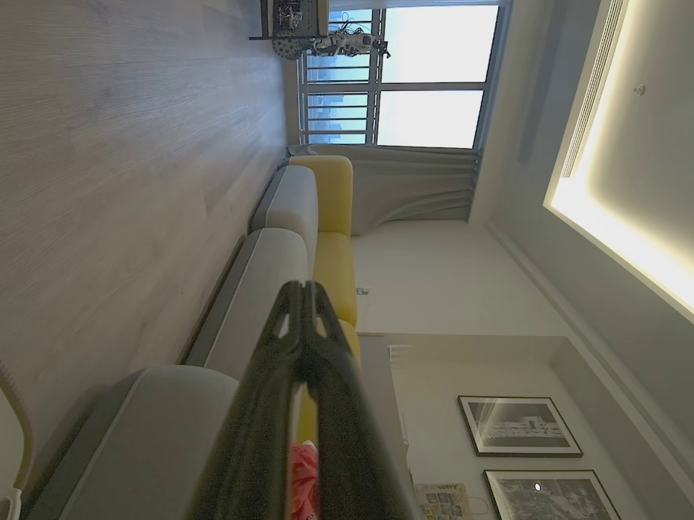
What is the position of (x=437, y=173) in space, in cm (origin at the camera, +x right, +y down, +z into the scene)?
(94.9, -92.8, 384.9)

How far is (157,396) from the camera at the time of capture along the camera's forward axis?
0.63 meters

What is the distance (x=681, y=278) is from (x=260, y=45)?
3.11 meters

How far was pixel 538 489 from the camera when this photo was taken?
79.87 inches

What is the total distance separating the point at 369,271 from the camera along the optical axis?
10.723 feet

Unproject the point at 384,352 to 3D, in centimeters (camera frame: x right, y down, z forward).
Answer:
(24.5, 61.3, 241.2)

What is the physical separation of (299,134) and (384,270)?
168.0cm

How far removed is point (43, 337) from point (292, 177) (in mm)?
2169

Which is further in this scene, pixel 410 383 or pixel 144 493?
pixel 410 383

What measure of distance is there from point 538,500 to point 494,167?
2.95 meters

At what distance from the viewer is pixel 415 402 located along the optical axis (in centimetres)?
245.5

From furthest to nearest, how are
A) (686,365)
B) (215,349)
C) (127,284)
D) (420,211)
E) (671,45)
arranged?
(420,211)
(671,45)
(686,365)
(215,349)
(127,284)

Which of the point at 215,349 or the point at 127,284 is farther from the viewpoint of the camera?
the point at 215,349

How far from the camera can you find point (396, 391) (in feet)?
8.26

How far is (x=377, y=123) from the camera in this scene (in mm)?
3800

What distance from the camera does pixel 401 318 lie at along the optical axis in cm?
270.9

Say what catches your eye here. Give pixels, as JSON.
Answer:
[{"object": "window", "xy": [429, 72]}]

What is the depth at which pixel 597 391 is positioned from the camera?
2373 millimetres
